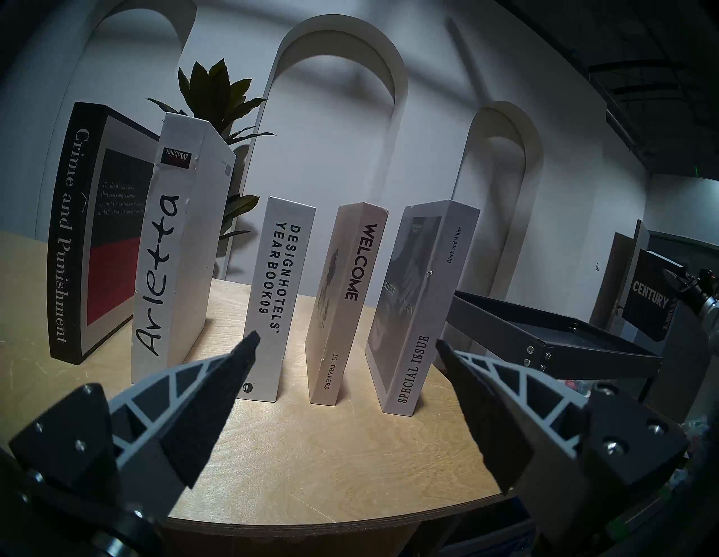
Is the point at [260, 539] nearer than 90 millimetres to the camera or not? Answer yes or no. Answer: No.
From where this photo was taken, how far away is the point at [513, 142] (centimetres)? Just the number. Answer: 206.8
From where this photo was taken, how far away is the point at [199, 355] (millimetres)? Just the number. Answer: 343
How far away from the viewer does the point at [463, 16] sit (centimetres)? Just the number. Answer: 152.7
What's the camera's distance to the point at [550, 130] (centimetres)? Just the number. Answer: 192.5
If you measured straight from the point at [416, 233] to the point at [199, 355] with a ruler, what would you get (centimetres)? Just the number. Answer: 33.4
